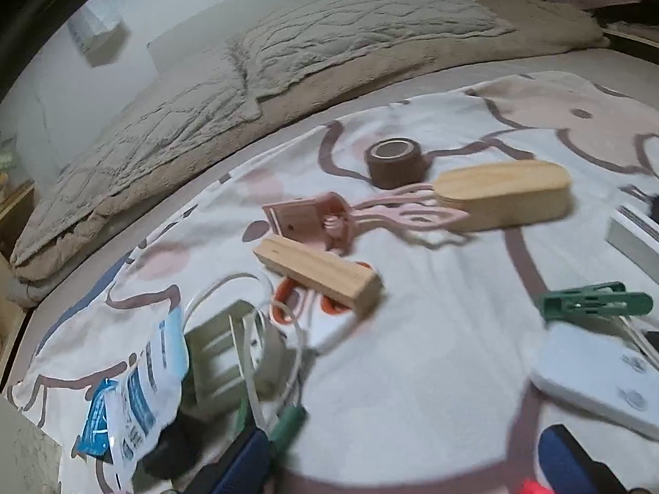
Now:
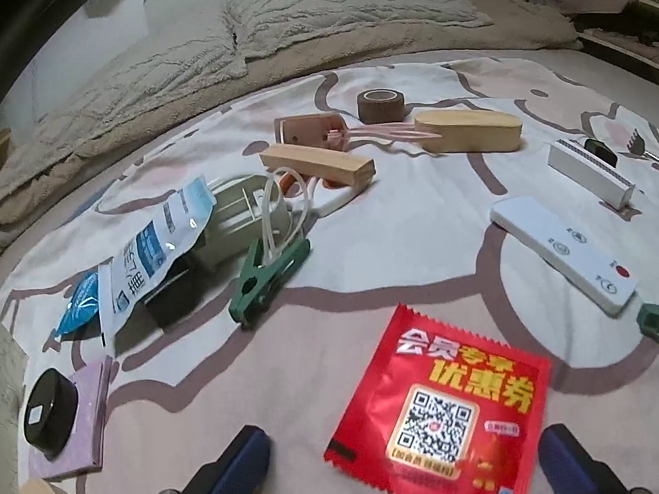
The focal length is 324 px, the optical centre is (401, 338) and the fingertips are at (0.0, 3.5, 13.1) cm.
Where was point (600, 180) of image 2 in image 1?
out of view
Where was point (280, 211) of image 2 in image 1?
[271, 349]
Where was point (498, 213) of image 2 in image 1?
[538, 374]
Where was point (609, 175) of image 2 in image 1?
out of view
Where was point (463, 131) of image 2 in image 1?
[496, 203]
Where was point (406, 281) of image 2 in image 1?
[416, 475]
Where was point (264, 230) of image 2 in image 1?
[249, 395]
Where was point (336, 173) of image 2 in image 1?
[334, 294]
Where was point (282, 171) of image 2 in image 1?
[279, 273]
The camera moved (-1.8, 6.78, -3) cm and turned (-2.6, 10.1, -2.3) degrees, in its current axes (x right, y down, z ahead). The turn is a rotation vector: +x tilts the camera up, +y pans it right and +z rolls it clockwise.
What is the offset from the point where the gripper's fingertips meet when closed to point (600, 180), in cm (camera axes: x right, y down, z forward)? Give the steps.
Same point in image 1: out of view, so can't triangulate
Estimated depth: about 16.5 cm
Right of the camera: about 13.2 cm
Down from the camera: about -10.4 cm
Offset = (right, down, depth) - fingertips = (13.2, -10.4, 16.5) - (0.0, 3.5, 13.1) = (13.2, -13.9, 3.4) cm
Between the fingers? no
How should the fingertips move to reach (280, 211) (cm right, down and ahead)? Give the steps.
Same point in image 1: (271, 349)
Lens distortion: too large to triangulate
Estimated depth: about 15.2 cm
Right of the camera: about -6.4 cm
Down from the camera: about -6.7 cm
Offset = (right, down, depth) - fingertips = (-6.4, -6.7, 15.2) - (0.0, 3.5, 13.1) = (-6.4, -10.2, 2.1) cm
Between the fingers? no
